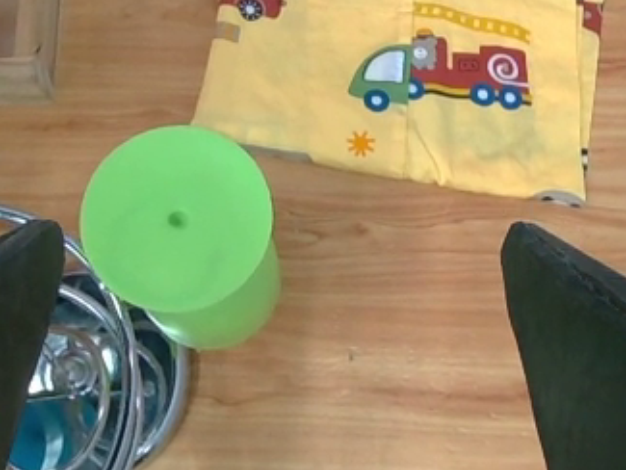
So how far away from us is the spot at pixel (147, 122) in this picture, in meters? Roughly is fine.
0.56 metres

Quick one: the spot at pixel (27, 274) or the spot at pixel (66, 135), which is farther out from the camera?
The spot at pixel (66, 135)

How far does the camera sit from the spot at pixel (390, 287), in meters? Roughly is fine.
0.54 metres

